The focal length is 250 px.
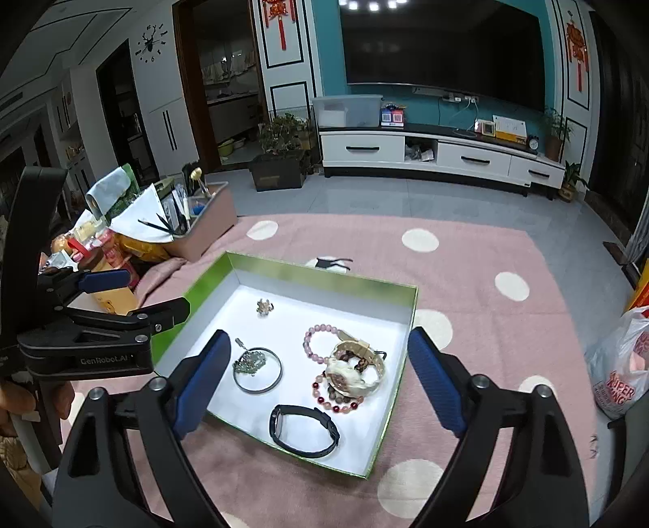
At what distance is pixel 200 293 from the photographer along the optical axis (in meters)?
0.319

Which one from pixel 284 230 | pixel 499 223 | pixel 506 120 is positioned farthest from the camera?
pixel 506 120

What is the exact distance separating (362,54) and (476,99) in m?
0.943

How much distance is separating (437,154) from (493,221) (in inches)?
24.30

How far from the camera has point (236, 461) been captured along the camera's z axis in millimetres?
194

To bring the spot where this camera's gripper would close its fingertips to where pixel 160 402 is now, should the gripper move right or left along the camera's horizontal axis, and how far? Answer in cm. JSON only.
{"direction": "left", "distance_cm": 5.4}

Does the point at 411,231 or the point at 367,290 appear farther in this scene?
the point at 411,231

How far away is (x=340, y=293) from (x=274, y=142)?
1.829 meters

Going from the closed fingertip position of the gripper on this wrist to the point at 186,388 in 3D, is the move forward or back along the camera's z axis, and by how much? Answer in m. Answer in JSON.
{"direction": "back", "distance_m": 0.058}

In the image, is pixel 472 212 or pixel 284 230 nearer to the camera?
pixel 284 230

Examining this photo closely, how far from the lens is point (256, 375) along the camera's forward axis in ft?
0.911

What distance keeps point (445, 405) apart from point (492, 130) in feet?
7.130

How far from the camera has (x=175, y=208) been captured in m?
0.460

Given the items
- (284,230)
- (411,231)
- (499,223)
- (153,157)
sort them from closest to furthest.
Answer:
(411,231) < (284,230) < (499,223) < (153,157)

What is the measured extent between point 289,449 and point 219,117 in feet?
11.098

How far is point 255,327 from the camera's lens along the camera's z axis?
13.16 inches

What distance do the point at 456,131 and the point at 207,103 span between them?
250.0cm

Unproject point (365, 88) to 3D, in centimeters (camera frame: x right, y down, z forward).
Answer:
(34.4, -136.3, 157.7)

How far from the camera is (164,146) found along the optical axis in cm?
227.5

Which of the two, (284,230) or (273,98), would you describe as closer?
(284,230)

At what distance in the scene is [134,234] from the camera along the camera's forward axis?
37.3cm

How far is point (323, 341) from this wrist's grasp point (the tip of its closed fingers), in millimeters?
190

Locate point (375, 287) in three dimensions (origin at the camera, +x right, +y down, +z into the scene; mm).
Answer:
(64, 28, 287)

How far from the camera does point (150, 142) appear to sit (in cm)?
226.9

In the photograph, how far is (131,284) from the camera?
1.402 ft

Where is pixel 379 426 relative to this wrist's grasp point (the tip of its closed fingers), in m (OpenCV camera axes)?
(0.060, 0.132, 0.085)

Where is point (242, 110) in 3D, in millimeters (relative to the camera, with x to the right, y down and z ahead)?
(-1141, -2228, 3026)
